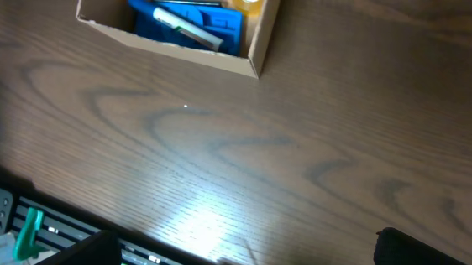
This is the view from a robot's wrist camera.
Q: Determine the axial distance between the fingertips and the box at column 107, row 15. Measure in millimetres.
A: 282 mm
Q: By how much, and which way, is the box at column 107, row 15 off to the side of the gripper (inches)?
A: Left by 6.4 in
